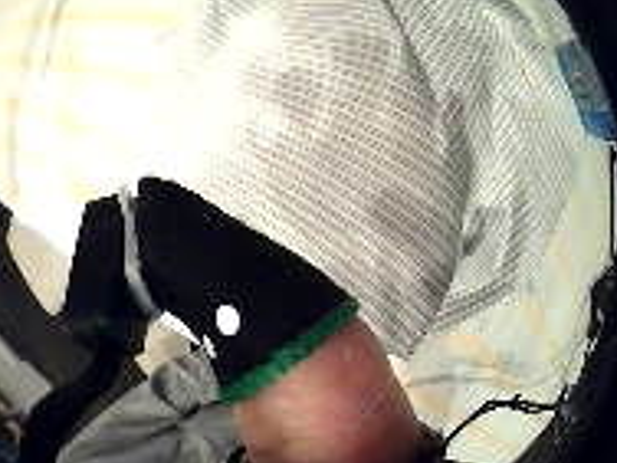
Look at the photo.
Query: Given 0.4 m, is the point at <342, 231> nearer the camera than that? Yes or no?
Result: Yes.
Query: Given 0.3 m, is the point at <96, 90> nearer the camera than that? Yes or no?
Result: Yes.
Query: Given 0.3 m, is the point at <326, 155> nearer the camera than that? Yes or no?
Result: Yes.
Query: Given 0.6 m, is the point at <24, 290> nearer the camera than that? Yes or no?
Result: No.
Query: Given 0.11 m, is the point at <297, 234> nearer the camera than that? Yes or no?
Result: No.
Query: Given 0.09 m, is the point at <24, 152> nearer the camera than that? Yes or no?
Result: No.
